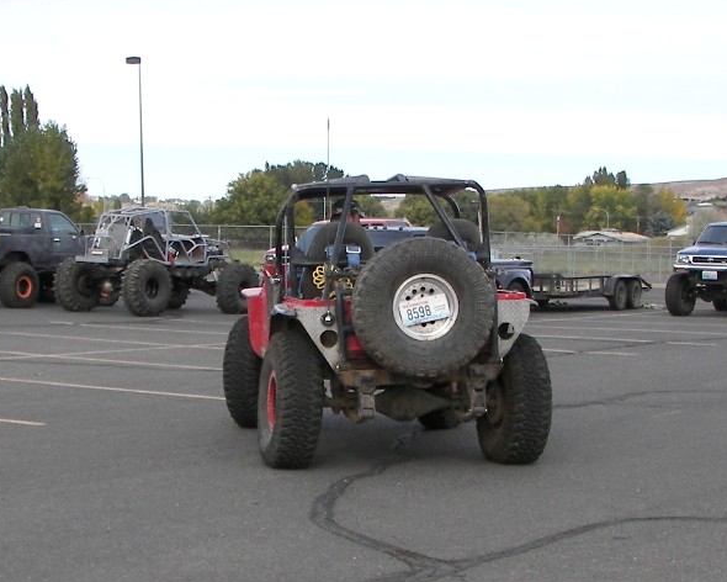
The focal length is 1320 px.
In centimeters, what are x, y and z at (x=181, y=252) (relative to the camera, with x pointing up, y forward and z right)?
(80, 2743, -374)

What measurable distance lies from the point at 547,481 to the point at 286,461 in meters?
1.81

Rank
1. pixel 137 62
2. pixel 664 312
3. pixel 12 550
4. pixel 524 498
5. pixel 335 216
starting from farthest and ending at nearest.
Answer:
pixel 137 62 → pixel 664 312 → pixel 335 216 → pixel 524 498 → pixel 12 550

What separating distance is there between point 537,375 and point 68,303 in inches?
727

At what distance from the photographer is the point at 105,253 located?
26.7 metres

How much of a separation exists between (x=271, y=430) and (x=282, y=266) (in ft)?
4.90

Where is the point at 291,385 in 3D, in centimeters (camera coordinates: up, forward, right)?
(-65, 908, -49)

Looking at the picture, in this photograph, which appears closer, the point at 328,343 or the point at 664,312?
the point at 328,343

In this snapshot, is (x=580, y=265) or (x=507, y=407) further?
(x=580, y=265)

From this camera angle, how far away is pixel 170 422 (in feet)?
38.3

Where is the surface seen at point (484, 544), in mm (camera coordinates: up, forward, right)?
(-1385, 7183, 664)

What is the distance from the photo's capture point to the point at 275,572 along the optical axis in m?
6.60

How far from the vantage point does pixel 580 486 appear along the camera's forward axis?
346 inches

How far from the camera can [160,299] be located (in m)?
25.8

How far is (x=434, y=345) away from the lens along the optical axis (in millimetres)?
8842

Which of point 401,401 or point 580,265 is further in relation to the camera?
point 580,265

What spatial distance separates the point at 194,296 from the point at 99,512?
87.7ft

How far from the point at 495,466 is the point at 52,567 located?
371 cm

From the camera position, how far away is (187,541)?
23.8ft

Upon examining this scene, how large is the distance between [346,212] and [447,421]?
2212 millimetres

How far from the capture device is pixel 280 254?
10485 millimetres

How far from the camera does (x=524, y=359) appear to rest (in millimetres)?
9372

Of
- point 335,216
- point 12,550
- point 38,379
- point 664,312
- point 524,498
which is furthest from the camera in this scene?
point 664,312
